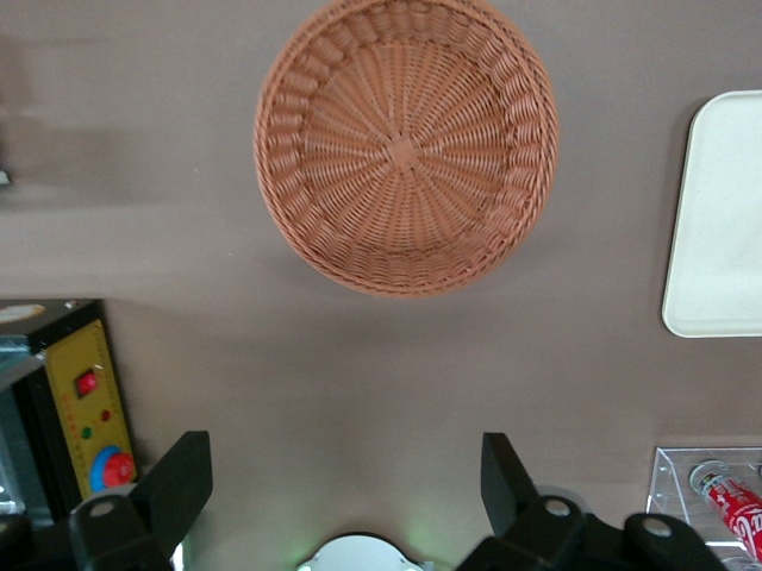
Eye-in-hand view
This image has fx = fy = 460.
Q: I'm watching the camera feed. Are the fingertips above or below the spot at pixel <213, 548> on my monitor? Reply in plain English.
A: The fingertips appear above the spot at pixel <213, 548> in the camera image.
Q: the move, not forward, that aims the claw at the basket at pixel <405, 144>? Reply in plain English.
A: Move 36 mm right and 150 mm up.
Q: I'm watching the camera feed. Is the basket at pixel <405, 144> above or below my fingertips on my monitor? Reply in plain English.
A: In the shot, the basket at pixel <405, 144> is above the fingertips.
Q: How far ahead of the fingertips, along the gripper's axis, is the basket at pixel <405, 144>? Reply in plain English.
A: 345 mm ahead.
